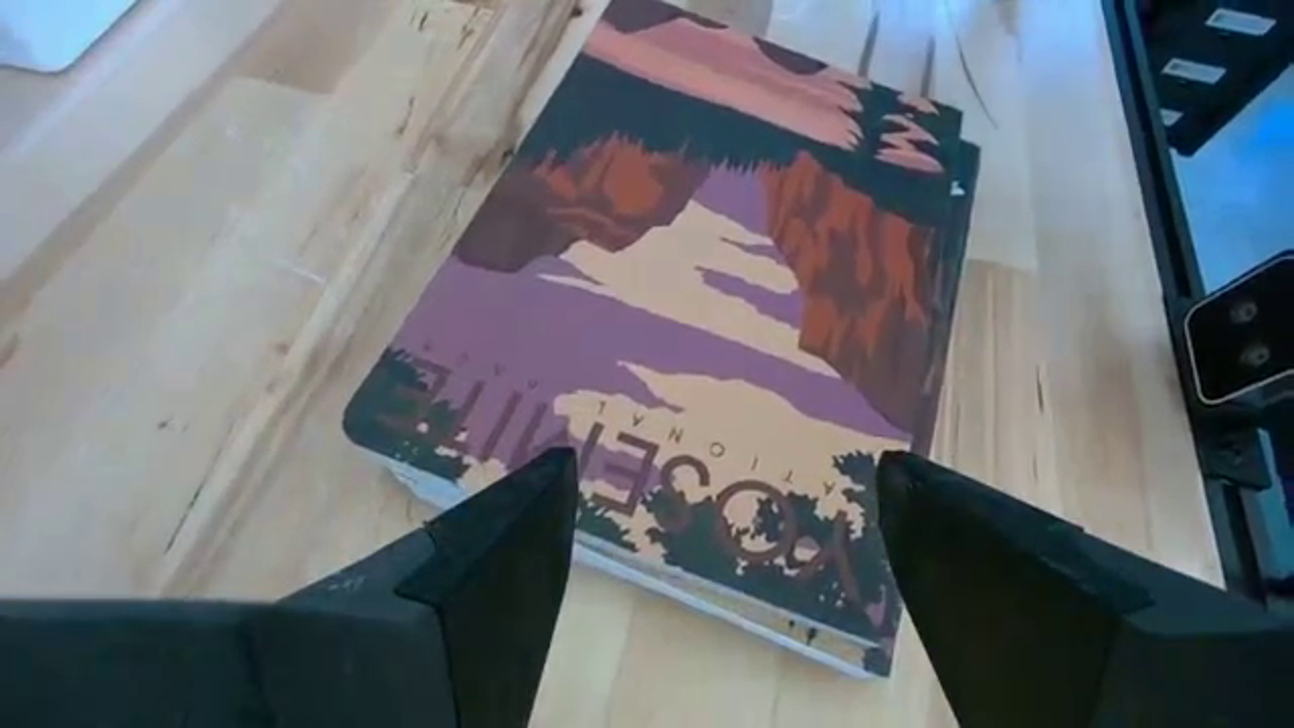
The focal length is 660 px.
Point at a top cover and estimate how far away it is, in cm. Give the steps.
Position in the image: (688, 346)
Edge pixels: (473, 216), (932, 402)
Apparent span = sqrt((932 - 473)^2 + (402 - 216)^2) = 495 px
True span: about 15.6 cm
Depth = focal length * true span / apparent span = 660 * 15.6 / 495 = 20.8 cm
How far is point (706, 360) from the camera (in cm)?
19.5
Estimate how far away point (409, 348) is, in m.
0.186
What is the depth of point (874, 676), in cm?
17.5
